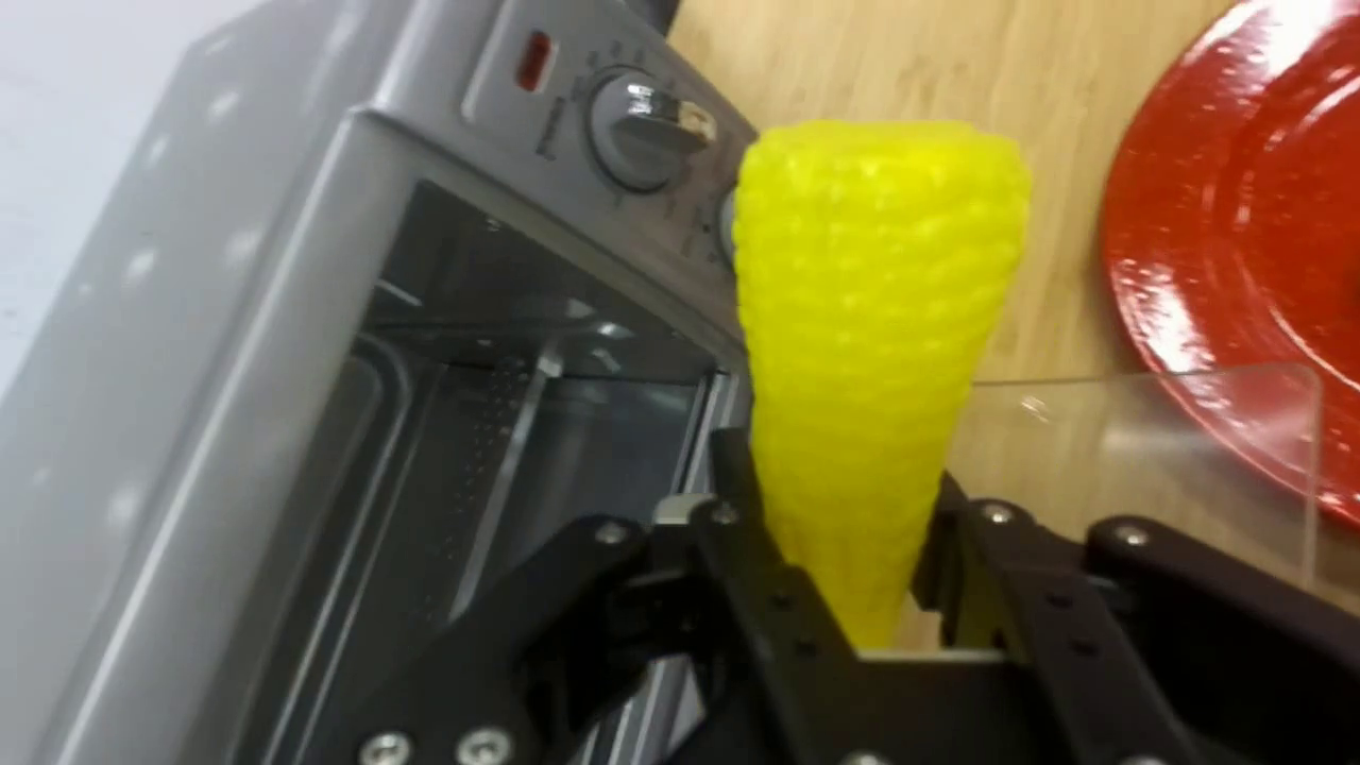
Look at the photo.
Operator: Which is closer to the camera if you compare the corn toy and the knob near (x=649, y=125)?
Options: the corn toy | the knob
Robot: the corn toy
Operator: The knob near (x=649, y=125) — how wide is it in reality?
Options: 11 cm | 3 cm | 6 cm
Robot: 3 cm
